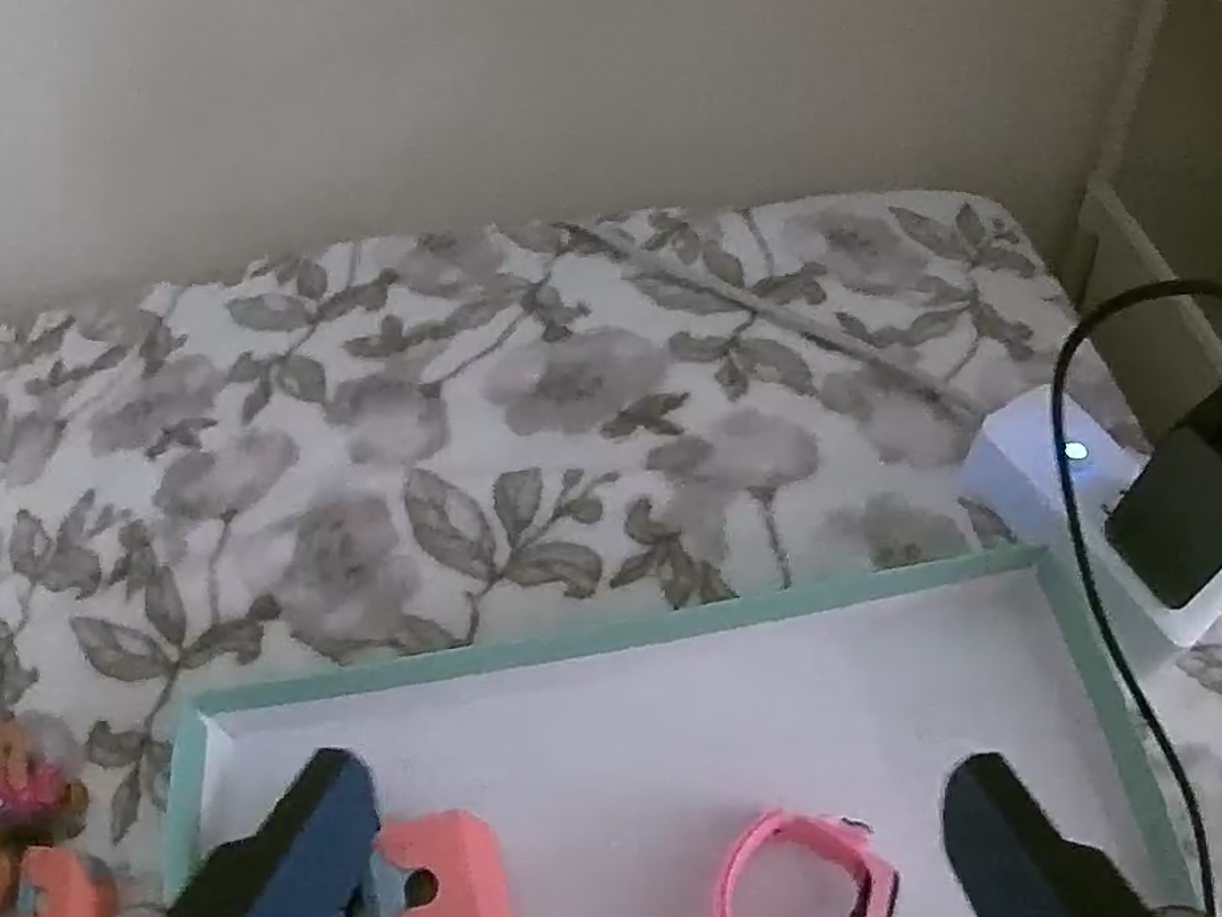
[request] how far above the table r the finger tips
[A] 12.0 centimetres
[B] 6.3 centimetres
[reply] A
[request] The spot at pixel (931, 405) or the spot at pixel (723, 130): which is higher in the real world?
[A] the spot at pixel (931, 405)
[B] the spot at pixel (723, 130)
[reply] B
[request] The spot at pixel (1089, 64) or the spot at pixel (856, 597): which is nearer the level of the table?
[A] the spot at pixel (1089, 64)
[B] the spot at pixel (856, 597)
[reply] B
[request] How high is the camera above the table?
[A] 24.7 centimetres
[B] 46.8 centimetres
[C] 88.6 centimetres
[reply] A
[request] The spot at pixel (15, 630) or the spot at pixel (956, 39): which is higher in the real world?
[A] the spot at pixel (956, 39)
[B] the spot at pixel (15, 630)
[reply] A
